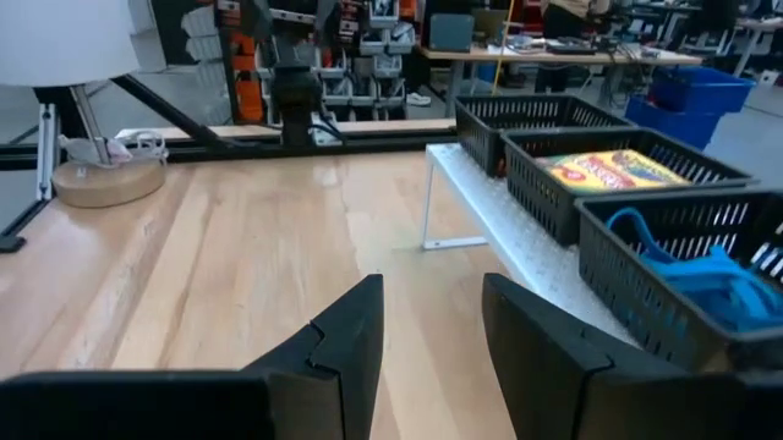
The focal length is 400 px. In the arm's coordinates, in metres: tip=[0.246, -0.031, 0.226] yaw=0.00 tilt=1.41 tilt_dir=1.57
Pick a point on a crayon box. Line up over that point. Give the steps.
Crayon box: at (612, 168)
Where the gripper would land: below the image
Gap right in the image ≈ 0.163 m
Gap up in the image ≈ 0.205 m
Image right, in the arm's axes = (cos(yaw), sin(yaw)) = (cos(0.00), sin(0.00)) = (1.000, 0.000)
Image up, in the arm's axes = (-sin(yaw), cos(yaw)) = (0.000, 1.000)
Move = gap right · image right + gap up · image up = 0.163 · (1.000, 0.000) + 0.205 · (0.000, 1.000) = (0.163, 0.205) m
Target = tip + move = (0.246, -0.031) + (0.163, 0.205) = (0.409, 0.174) m
Length of the move = √(0.163² + 0.205²) = 0.262 m
Lined up to begin with (within 0.02 m)? 0.262 ≥ 0.02, so no
